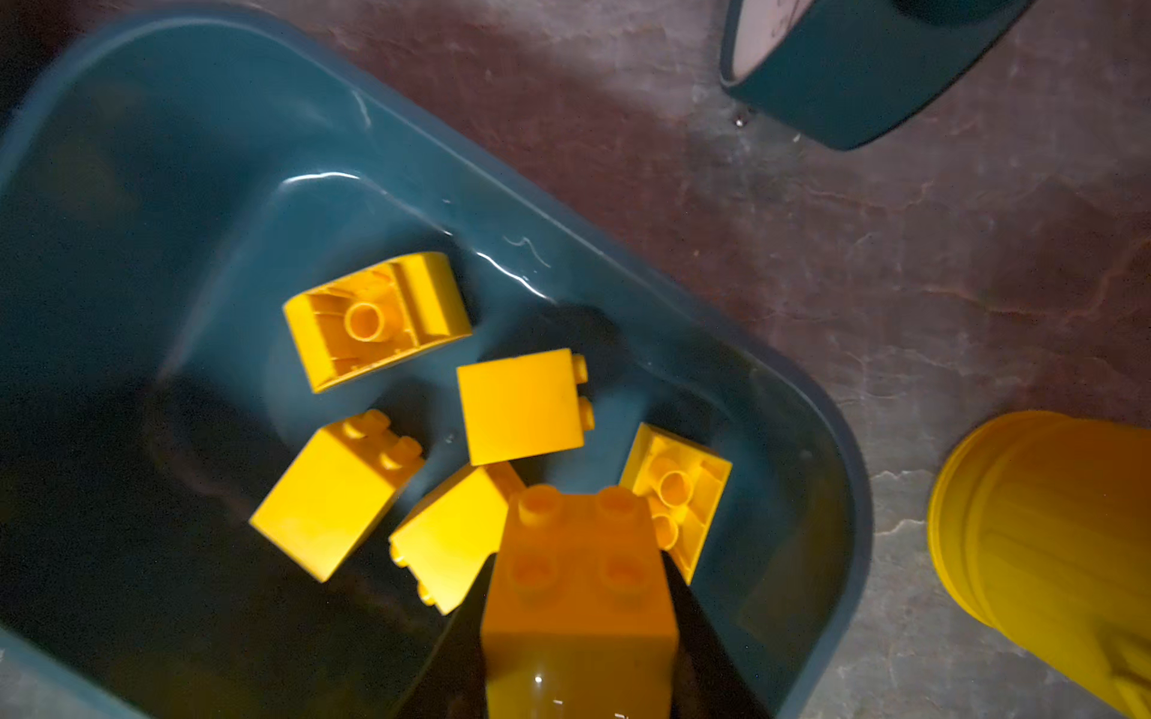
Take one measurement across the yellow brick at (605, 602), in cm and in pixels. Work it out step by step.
Real size ≈ 3.1 cm
Opposite edges: (487, 602), (671, 602)
Size in pixels = 671 - 487 = 184 px
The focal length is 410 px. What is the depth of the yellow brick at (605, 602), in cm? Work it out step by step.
Depth = focal length × real size / size in pixels = 410 × 3.1 / 184 = 6.9 cm
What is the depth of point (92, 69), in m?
0.099
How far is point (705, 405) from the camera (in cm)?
16.5
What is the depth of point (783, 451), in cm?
13.3
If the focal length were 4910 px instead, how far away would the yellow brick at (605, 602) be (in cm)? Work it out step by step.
Depth = focal length × real size / size in pixels = 4910 × 3.1 / 184 = 82.7 cm
